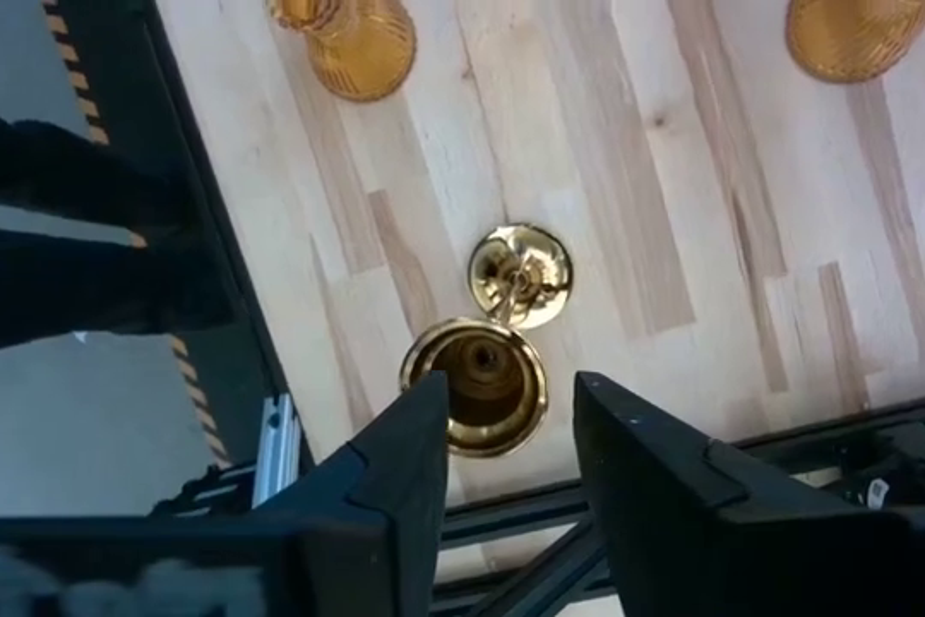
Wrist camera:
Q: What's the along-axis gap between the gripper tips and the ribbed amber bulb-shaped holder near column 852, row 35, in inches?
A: 9.2
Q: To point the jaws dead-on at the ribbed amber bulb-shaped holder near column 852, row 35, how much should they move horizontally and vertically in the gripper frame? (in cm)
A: 19.3 to the right; 8.8 up
